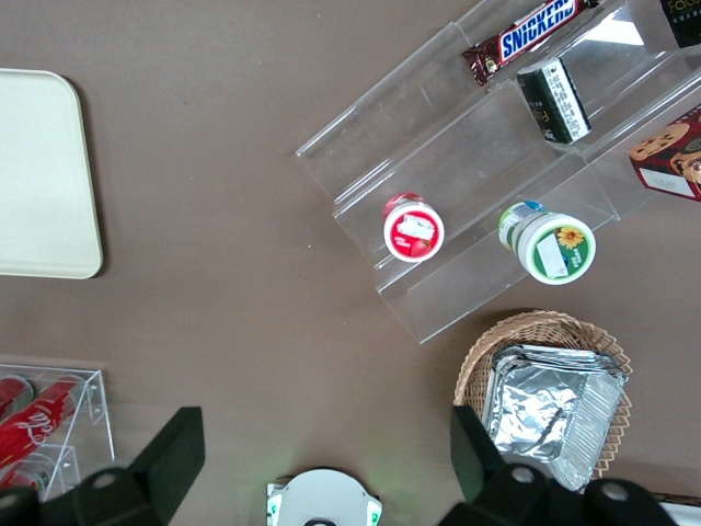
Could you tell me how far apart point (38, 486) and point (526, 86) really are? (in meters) Around 0.856 meters.
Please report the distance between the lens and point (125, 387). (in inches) Around 25.7 inches.
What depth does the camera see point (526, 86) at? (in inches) Around 15.7 inches.
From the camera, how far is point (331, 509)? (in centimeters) Around 62.3 centimeters.
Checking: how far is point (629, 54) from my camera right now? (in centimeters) Around 47.8 centimeters.
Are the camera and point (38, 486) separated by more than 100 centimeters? No.
